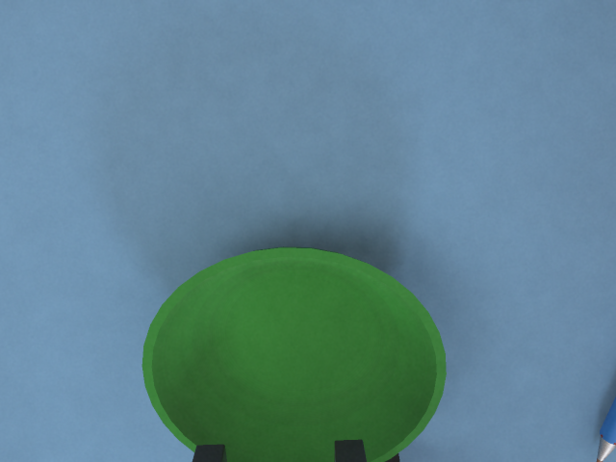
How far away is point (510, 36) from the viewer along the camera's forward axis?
0.490ft

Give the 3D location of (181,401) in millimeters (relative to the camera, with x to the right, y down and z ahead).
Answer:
(-43, 58, 185)

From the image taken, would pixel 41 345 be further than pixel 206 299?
Yes

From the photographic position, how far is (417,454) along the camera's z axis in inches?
8.80

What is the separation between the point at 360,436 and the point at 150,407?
0.273 ft

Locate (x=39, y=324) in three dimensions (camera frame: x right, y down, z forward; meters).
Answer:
(-0.097, 0.034, 0.197)

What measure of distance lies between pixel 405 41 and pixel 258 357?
11.8cm

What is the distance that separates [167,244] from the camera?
18.1cm

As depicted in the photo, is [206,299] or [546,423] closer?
[206,299]

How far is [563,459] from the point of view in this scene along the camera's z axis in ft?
0.733

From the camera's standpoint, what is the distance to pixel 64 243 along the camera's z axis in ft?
0.595

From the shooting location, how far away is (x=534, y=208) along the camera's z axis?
173 millimetres

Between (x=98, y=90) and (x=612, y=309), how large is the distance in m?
0.184

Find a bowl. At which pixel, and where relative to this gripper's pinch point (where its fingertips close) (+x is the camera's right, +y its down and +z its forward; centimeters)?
(294, 358), offset (0.2, -1.3, 5.2)

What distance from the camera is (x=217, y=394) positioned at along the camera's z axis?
7.68 inches

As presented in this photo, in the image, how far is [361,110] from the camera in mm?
159

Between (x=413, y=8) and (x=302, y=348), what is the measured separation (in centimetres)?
11.7
